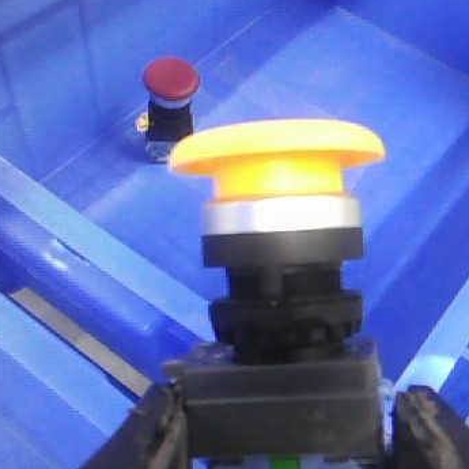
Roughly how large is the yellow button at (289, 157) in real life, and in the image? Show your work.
True span ≈ 3.7 cm
Opposite edges: (170, 165), (383, 152)
Apparent span = √((383 - 170)² + (165 - 152)²) = 213 px
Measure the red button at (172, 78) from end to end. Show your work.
True span ≈ 3.8 cm
Opposite edges: (143, 78), (199, 78)
Apparent span = 199 - 143 = 56 px
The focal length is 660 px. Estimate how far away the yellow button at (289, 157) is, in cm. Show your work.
Distance from the camera = focal length · true span / apparent span = 660 · 3.7 / 213 = 11.5 cm
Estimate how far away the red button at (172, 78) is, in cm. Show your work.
Distance from the camera = focal length · true span / apparent span = 660 · 3.8 / 56 = 44.8 cm
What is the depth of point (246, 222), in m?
0.109
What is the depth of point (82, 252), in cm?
28.0
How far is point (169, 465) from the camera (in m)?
0.099
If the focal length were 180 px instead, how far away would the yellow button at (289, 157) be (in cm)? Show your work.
Distance from the camera = focal length · true span / apparent span = 180 · 3.7 / 213 = 3.1 cm
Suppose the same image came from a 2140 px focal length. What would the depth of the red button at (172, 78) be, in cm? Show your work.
Distance from the camera = focal length · true span / apparent span = 2140 · 3.8 / 56 = 145.2 cm
